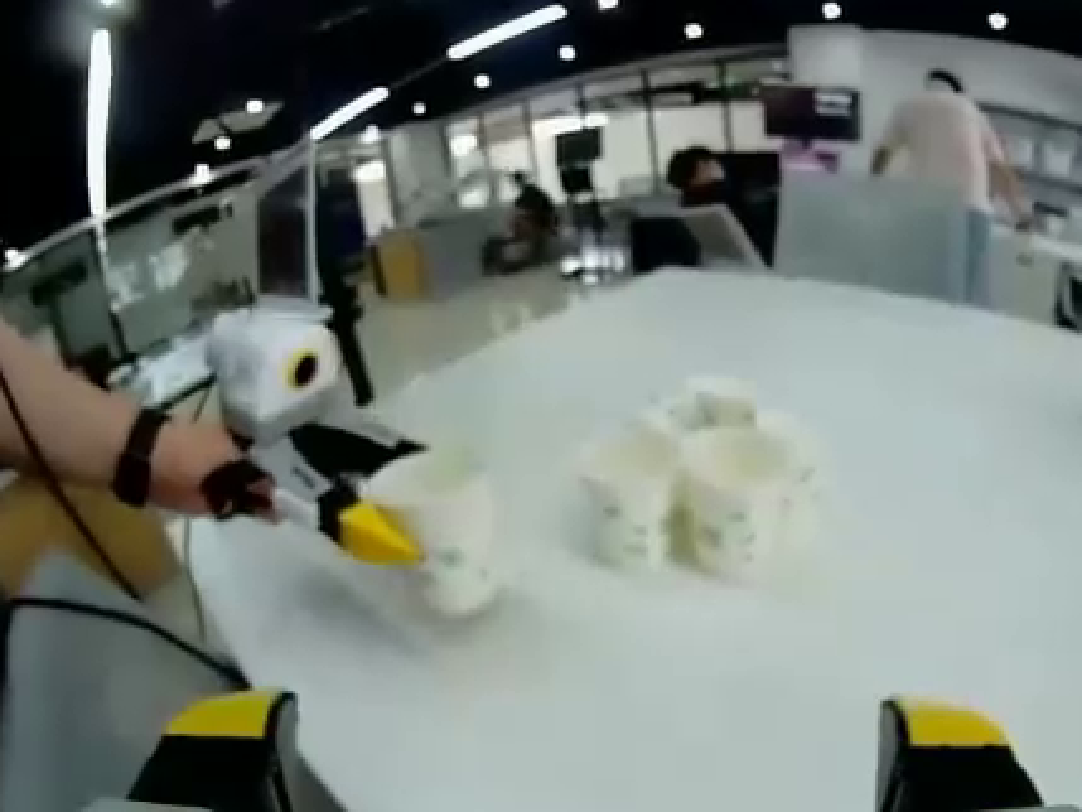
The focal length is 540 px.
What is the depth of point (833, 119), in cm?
225.4
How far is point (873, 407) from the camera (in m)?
0.539
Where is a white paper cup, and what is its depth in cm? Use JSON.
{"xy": [435, 495], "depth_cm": 30.3}
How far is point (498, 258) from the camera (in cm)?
503.9
